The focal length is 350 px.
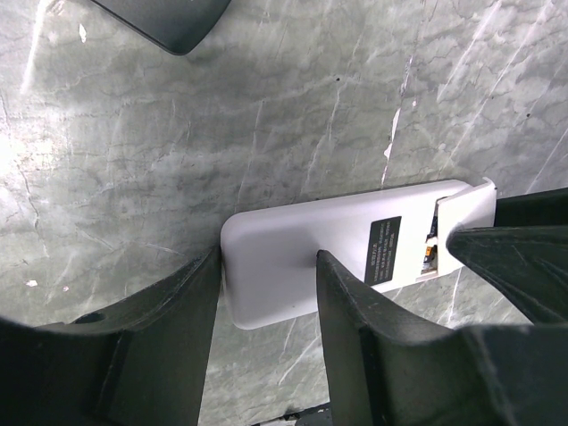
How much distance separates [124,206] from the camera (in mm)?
130

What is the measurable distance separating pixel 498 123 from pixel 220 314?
0.177 metres

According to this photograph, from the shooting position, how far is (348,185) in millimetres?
165

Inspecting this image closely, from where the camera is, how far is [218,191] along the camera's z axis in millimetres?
142

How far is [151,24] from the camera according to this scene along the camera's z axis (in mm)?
89

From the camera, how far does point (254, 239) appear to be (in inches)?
5.45

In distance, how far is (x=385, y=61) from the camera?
0.482 ft

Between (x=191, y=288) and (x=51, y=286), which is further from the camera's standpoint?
(x=51, y=286)

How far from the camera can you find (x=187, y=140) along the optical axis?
0.129 m

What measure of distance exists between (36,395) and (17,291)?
10.8 cm

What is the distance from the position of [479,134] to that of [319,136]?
0.315ft

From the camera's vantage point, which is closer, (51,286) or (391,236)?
(51,286)

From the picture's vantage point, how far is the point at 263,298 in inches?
6.00

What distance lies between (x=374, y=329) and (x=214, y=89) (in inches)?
3.88

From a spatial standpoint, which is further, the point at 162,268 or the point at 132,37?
the point at 162,268

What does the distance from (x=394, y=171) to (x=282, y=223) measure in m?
0.068

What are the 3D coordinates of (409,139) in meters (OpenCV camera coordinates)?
(0.061, -0.035, 0.168)

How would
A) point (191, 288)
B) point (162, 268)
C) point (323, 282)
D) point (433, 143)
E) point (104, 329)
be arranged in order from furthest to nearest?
point (433, 143)
point (162, 268)
point (323, 282)
point (191, 288)
point (104, 329)

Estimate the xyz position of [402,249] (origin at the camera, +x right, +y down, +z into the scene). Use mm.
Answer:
(58, 18, 170)

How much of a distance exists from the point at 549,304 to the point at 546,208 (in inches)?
1.91

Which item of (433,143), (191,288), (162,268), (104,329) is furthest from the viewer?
(433,143)

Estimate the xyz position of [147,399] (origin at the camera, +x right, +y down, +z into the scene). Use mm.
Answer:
(-28, 38, 70)

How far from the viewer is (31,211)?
118 mm
